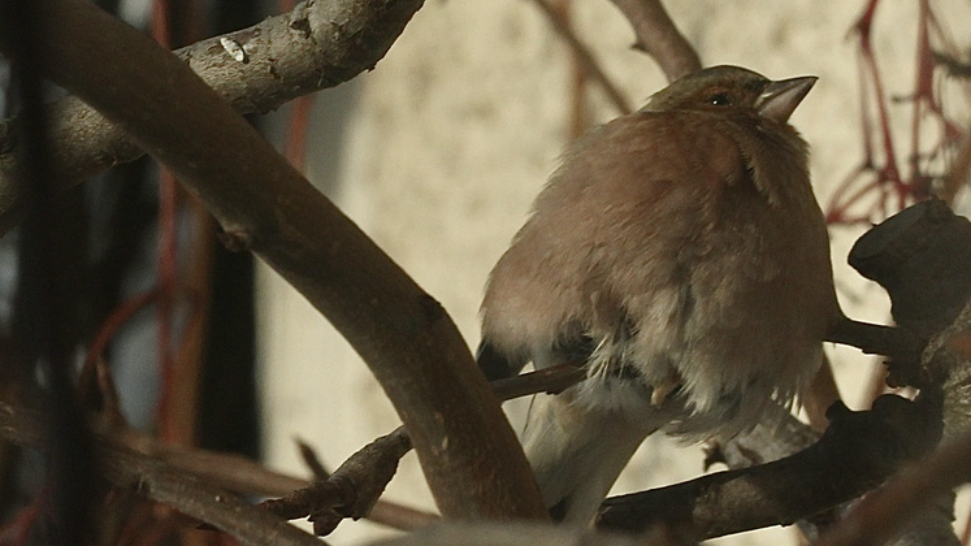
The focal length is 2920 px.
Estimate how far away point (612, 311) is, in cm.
58.4
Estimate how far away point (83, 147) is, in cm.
44.9
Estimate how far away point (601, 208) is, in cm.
59.4
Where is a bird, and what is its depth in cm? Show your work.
Position in the image: (666, 280)
Edges: (547, 511), (780, 81)
Span in pixels = sqrt((780 - 547)**2 + (511 - 81)**2) = 489 px
True span ~ 9.9 cm
Depth = focal length * true span / span in pixels = 2920 * 9.9 / 489 = 59.1 cm
